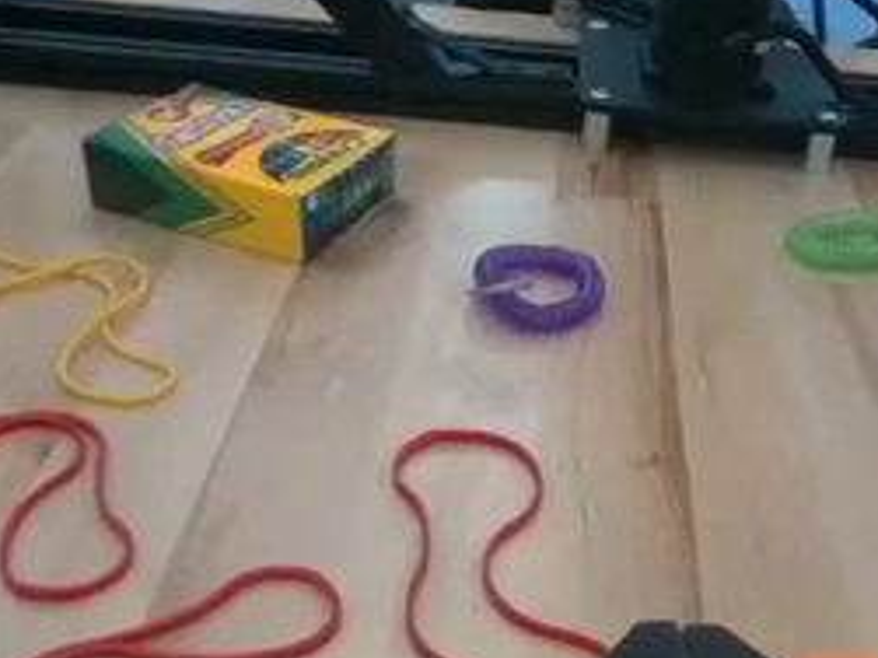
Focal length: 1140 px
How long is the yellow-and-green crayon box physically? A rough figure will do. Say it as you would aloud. four inches
